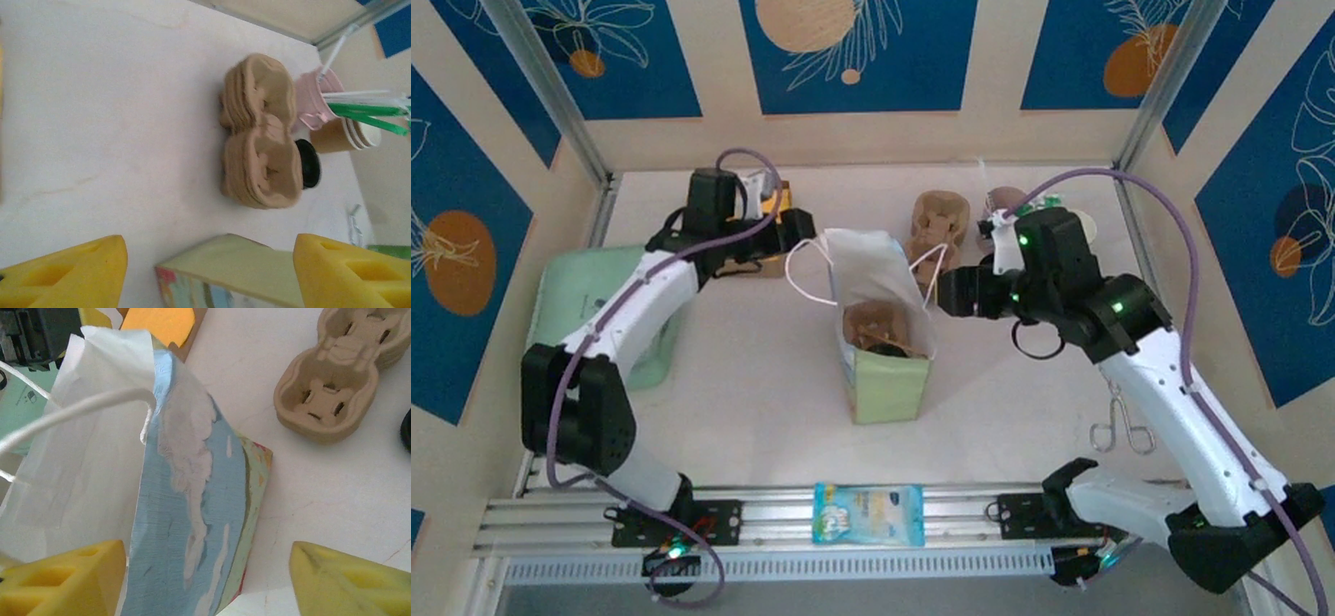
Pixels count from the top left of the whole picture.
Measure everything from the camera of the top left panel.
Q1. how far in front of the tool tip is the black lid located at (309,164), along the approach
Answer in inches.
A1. Still 13.9 inches.

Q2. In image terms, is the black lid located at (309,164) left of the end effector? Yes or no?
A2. No

